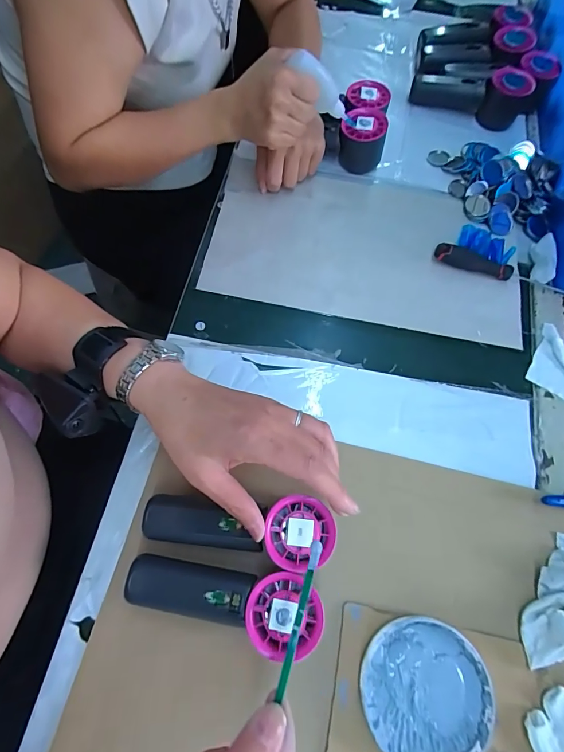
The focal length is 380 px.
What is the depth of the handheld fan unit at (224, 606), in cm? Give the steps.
Opposite edges: (135, 559), (322, 634)
Real size ≈ 16.1 cm
Apparent size = √((322 - 135)² + (634 - 559)²) = 201 px
Distance from the camera = focal length · real size / apparent size = 380 · 16.1 / 201 = 30.4 cm
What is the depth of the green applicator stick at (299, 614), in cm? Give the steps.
Opposite edges: (318, 540), (278, 704)
Real size ≈ 10.1 cm
Apparent size = √((318 - 278)² + (704 - 540)²) = 169 px
Distance from the camera = focal length · real size / apparent size = 380 · 10.1 / 169 = 22.7 cm
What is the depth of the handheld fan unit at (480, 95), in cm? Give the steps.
Opposite edges: (414, 76), (530, 106)
Real size ≈ 17.1 cm
Apparent size = √((530 - 414)² + (106 - 76)²) = 120 px
Distance from the camera = focal length · real size / apparent size = 380 · 17.1 / 120 = 54.2 cm
